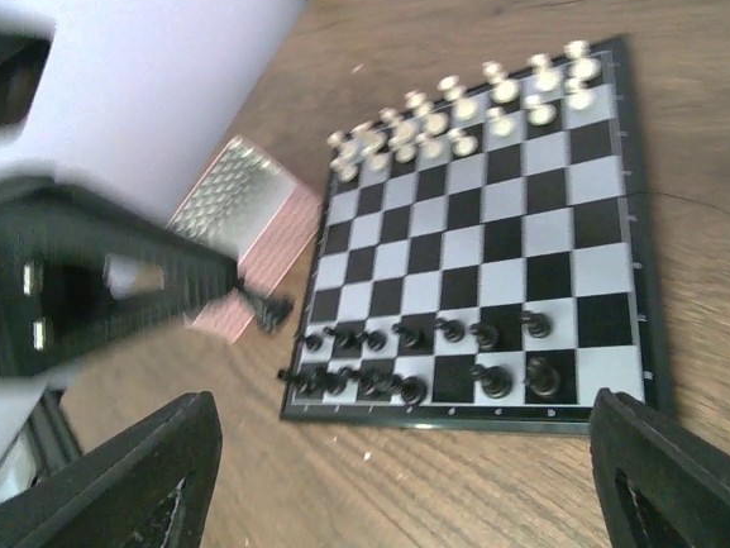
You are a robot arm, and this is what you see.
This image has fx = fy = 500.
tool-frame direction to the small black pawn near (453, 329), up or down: Down.
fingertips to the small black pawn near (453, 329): 9.3 in.
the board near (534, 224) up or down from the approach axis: Down.
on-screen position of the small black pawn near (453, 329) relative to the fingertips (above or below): Above.
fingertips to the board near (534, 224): 10.3 in.
